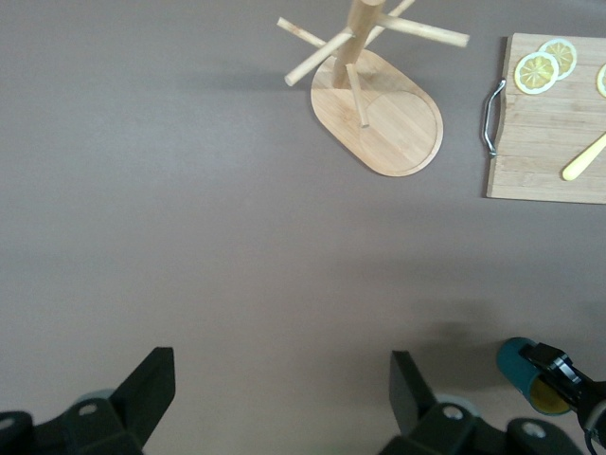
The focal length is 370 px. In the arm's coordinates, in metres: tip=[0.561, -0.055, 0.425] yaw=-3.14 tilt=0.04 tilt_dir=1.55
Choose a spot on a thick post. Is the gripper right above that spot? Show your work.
Thick post: pixel (350, 52)
Going straight down, the gripper lands at: (300, 236)
Offset right in the picture ≈ 0.061 m
Offset up in the picture ≈ 0.218 m
Picture right, in the arm's axes = (cos(yaw), sin(yaw)) = (cos(-3.14), sin(-3.14)) = (-1.000, -0.002)
Picture up, in the arm's axes = (-sin(yaw), cos(yaw)) = (0.002, -1.000)
Move = offset right * picture right + offset up * picture up = 0.061 * (-1.000, -0.002) + 0.218 * (0.002, -1.000) = (-0.061, -0.218) m
Goal = tip + move = (0.561, -0.055) + (-0.061, -0.218) = (0.500, -0.273) m
Length of the move = sqrt((-0.061)^2 + (-0.218)^2) = 0.226 m
Lined up (within 0.02 m)? 0.226 >= 0.02, so no
